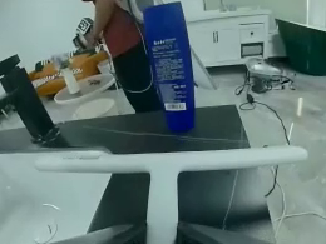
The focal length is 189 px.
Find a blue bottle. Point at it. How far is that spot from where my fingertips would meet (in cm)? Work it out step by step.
Where the fingertips would meet: pixel (148, 219), depth ≈ 10.7 cm
Blue bottle: pixel (167, 64), depth ≈ 23.4 cm
Forward = object depth − fingertip depth = 23.4 − 10.7 = 12.7 cm
Right of the fingertips ≈ 1.6 cm
Down from the fingertips ≈ -13.8 cm
Total distance = √(forward² + right² + down²) = √(12.7² + 1.6² + (-13.8)²) = 18.8 cm
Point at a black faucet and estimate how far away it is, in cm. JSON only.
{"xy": [25, 99], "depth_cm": 32.7}
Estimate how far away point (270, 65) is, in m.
1.932
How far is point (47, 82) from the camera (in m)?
2.813
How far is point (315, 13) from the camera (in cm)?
204.8
